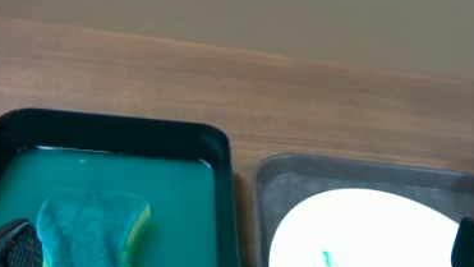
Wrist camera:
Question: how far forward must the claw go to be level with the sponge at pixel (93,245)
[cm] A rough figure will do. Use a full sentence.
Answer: For the fingertips to be even with the sponge at pixel (93,245), the arm must advance 11 cm.

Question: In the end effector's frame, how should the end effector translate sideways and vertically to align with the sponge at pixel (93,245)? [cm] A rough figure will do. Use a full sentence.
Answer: The in-plane displacement from the gripper axis to the sponge at pixel (93,245) amounts to 9 cm to the left and 12 cm down.

